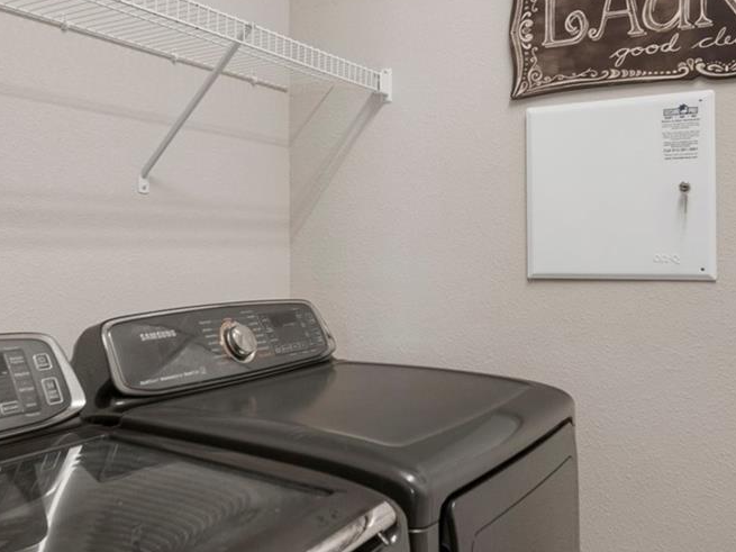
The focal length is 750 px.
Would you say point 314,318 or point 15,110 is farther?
point 314,318

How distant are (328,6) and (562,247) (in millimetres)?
943

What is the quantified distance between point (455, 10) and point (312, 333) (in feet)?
2.89

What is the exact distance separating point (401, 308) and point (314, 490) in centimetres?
109

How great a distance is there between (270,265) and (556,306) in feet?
2.58

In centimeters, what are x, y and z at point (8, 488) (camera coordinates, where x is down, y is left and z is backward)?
(25, 43, -91)

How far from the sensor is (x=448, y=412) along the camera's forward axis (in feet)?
3.99

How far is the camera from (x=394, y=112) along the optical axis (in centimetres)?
194

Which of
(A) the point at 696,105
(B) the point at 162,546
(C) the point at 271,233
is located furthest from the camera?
(C) the point at 271,233

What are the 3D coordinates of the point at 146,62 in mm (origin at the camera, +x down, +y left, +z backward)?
(-472, 485, -1621)

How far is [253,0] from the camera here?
6.47 ft

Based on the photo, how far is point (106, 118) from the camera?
154 cm

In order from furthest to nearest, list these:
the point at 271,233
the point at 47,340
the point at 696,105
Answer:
the point at 271,233
the point at 696,105
the point at 47,340

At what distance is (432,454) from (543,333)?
0.85 metres

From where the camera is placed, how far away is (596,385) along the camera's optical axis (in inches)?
67.2

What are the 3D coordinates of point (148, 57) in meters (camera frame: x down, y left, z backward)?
(-0.48, 0.48, -1.62)

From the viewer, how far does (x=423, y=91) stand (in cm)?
190

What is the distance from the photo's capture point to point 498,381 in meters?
1.48

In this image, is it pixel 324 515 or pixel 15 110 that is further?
pixel 15 110

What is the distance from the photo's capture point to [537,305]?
1772mm

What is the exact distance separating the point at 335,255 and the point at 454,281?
361 mm

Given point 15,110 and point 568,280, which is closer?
point 15,110

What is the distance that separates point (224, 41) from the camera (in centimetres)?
139
